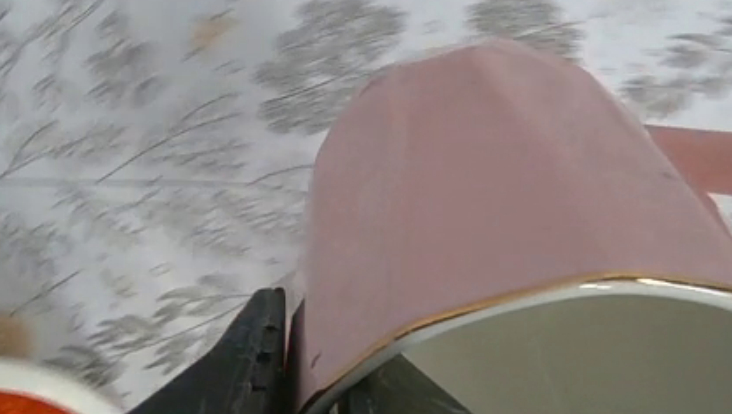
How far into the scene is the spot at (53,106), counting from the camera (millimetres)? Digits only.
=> 295
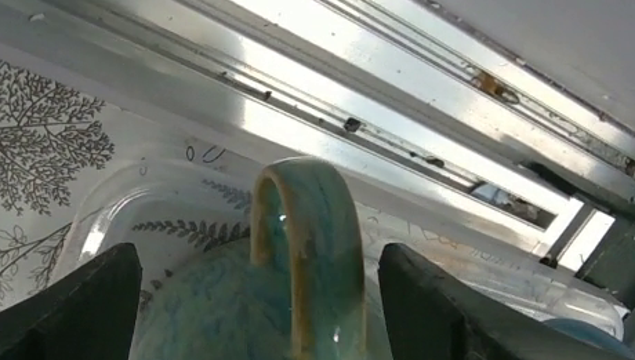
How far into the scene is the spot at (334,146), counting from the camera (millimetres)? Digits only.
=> 230
